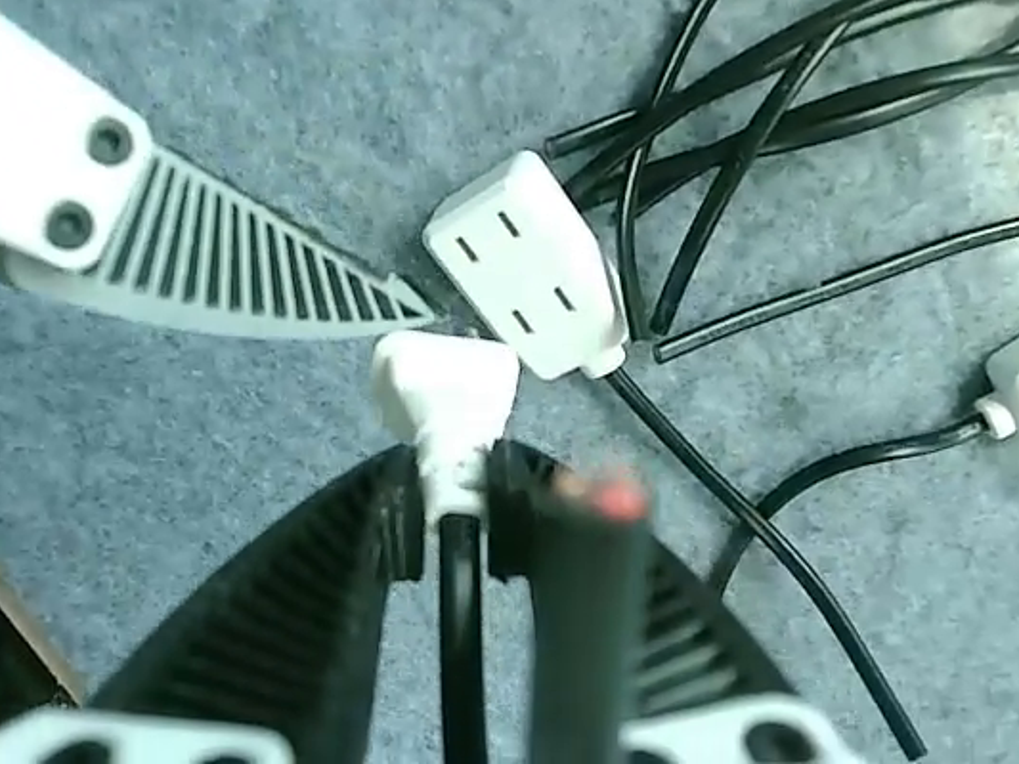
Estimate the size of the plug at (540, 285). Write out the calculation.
Real span ≈ 5.6 cm
Endpoints: (471, 184), (603, 376)
Span in pixels = √((603 − 471)² + (376 − 184)²) = 233 px
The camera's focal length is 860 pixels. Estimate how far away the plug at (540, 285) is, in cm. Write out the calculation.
Depth = focal length × real span / span in pixels = 860 × 5.6 / 233 = 20.7 cm
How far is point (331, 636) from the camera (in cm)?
8.9
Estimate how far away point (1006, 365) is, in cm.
22.4
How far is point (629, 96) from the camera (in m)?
0.21
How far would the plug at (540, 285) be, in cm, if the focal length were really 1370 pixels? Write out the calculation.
Depth = focal length × real span / span in pixels = 1370 × 5.6 / 233 = 32.9 cm
